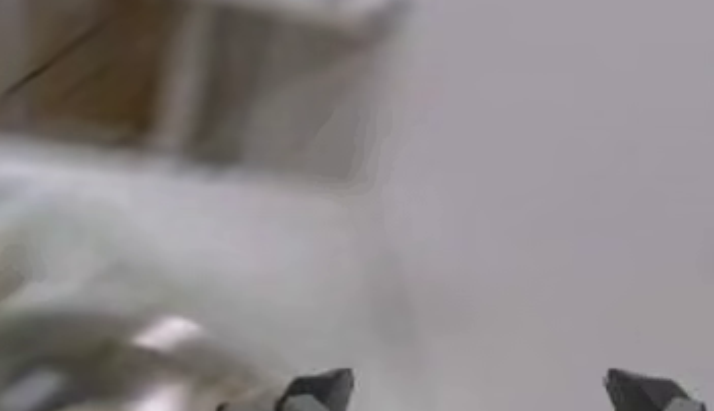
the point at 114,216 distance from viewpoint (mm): 739
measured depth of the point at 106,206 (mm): 744
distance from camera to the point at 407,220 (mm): 784
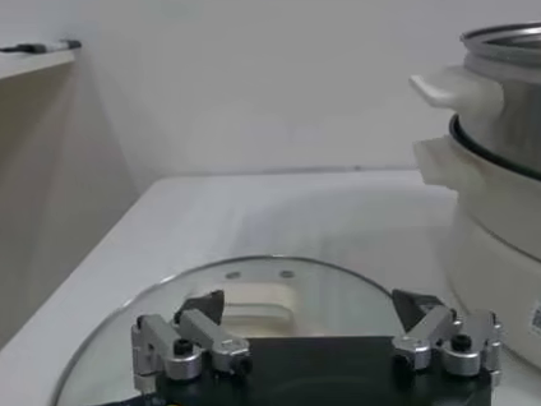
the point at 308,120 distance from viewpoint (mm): 644
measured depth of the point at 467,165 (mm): 296
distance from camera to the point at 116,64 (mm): 641
